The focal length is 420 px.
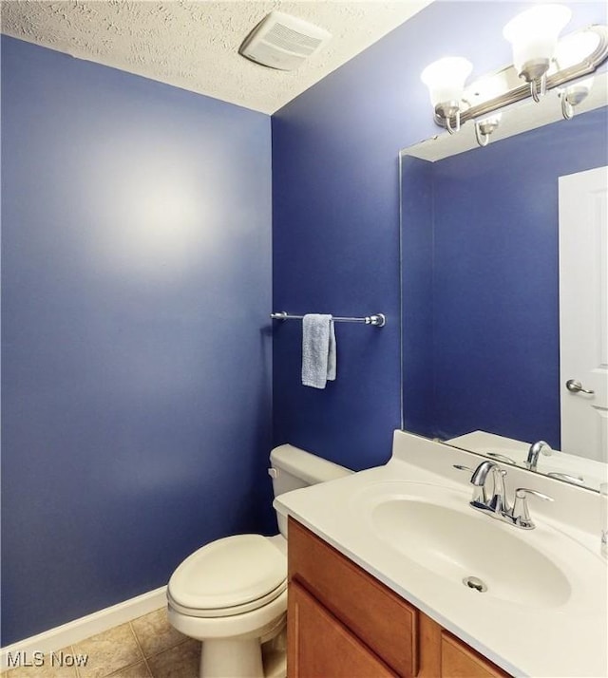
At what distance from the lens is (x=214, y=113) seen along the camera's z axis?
6.41 feet

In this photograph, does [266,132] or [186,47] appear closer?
[186,47]

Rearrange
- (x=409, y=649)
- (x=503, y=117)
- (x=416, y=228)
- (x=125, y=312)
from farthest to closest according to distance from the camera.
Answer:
1. (x=125, y=312)
2. (x=416, y=228)
3. (x=503, y=117)
4. (x=409, y=649)

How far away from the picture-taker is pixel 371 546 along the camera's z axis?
0.94m

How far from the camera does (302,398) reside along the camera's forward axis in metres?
1.96

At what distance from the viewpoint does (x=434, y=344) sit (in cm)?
143

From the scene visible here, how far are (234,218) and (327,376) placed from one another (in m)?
0.91

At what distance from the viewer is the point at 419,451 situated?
141 centimetres

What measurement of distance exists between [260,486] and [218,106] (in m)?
1.88

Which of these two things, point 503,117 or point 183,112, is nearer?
point 503,117

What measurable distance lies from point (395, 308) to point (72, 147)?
139 cm

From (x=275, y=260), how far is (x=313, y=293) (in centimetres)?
36

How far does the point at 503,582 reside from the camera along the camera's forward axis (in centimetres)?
99

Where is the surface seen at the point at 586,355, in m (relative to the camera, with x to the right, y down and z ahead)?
(0.71, 0.04, 1.04)

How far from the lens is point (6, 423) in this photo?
1.53 metres

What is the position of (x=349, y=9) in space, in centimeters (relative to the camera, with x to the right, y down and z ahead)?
(15, -109, 138)

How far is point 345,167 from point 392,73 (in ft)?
1.16

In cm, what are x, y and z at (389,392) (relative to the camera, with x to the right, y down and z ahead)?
(32, 20, 154)

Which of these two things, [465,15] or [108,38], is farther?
[108,38]

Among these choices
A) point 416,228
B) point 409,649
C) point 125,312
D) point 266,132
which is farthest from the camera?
point 266,132

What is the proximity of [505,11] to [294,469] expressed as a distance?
5.59ft

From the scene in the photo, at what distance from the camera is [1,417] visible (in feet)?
5.00

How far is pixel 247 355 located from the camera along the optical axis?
2094 mm
